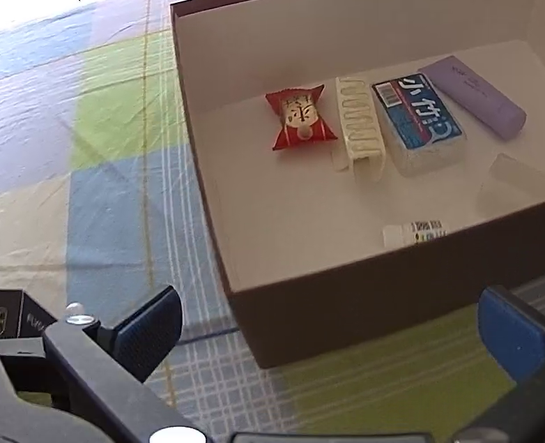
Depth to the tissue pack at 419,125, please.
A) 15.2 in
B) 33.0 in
A
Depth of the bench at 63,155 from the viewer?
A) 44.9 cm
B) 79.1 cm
A
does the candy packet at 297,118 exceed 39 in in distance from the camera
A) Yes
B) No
B
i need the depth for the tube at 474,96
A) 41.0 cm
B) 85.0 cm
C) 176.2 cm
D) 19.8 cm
A
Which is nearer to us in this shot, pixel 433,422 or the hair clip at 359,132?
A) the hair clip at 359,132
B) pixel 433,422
B
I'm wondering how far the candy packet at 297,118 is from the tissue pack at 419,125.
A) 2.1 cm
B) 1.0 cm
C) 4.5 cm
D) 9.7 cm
D
